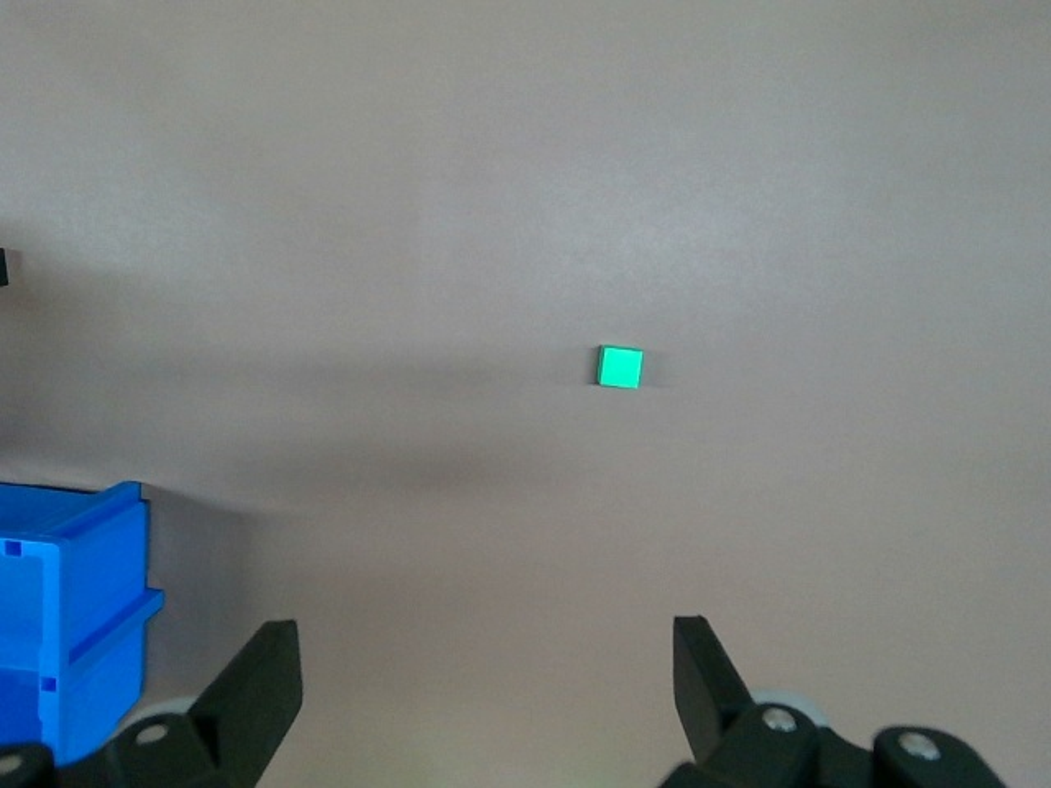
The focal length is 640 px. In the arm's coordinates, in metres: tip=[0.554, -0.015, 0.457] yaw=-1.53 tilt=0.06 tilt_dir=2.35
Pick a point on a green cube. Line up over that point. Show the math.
Green cube: at (618, 361)
Going straight down, the gripper lands at: (533, 384)
Error right in the image ≈ 0.079 m
Error up in the image ≈ 0.024 m
Image right, in the arm's axes = (cos(yaw), sin(yaw)) = (cos(-1.53), sin(-1.53)) = (0.041, -0.999)
Image up, in the arm's axes = (-sin(yaw), cos(yaw)) = (0.999, 0.041)
Move = error right × image right + error up × image up = 0.079 × (0.041, -0.999) + 0.024 × (0.999, 0.041) = (0.027, -0.078) m
New position = tip + move = (0.554, -0.015) + (0.027, -0.078) = (0.581, -0.093) m
Length of the move = √(0.027² + (-0.078)²) = 0.083 m
Lined up to begin with (within 0.02 m)? 0.083 ≥ 0.02, so no
